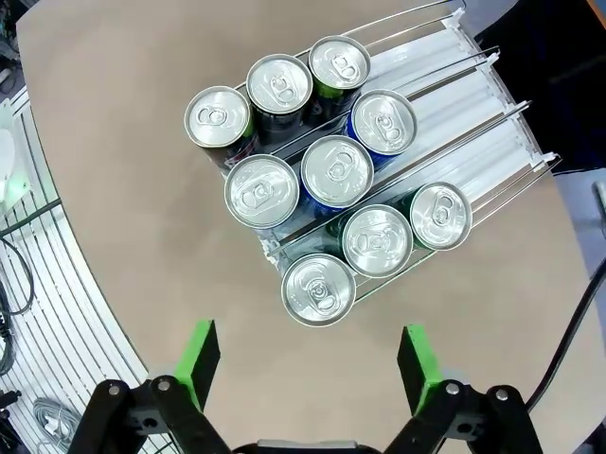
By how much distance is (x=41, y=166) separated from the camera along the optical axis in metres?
0.49

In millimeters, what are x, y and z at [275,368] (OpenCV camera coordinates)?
(-31, 152, 371)

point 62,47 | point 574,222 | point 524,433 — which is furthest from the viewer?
point 574,222

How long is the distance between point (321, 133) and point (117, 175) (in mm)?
244

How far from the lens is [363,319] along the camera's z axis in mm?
375

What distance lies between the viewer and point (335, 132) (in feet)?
1.15

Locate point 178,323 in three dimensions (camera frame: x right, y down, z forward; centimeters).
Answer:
(-14.3, 10.1, 36.7)

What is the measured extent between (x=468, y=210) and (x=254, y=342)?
264 millimetres

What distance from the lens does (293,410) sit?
372 mm

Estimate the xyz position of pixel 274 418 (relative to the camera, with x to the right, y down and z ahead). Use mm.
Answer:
(-34, 221, 372)

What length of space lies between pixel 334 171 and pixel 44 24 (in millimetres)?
548

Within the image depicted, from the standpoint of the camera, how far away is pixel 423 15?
377mm

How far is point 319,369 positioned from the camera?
0.37m

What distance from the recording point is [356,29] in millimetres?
374

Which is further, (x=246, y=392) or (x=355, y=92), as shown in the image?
(x=246, y=392)

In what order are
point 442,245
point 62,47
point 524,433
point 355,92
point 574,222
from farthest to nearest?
point 574,222
point 62,47
point 355,92
point 442,245
point 524,433

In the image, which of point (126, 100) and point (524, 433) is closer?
point (524, 433)

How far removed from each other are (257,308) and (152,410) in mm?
285

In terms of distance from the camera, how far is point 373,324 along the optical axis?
14.76 inches

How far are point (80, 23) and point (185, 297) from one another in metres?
0.44

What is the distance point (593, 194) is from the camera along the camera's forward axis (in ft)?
4.34

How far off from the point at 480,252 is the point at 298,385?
27.2cm

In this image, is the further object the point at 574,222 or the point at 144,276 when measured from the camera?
the point at 574,222
